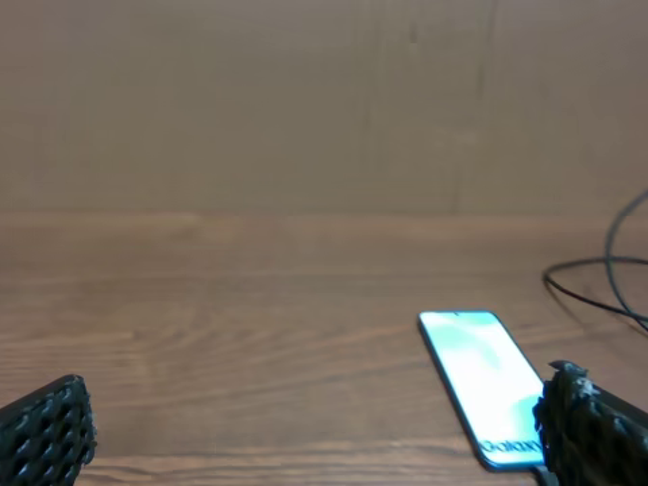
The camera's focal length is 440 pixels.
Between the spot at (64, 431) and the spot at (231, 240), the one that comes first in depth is the spot at (64, 431).
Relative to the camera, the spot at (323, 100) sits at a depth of 555 millimeters.
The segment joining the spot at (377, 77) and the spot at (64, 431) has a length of 541 millimeters.
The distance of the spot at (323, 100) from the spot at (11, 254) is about 407 millimeters.
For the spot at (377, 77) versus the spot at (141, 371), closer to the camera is the spot at (141, 371).
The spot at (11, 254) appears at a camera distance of 471 millimeters.
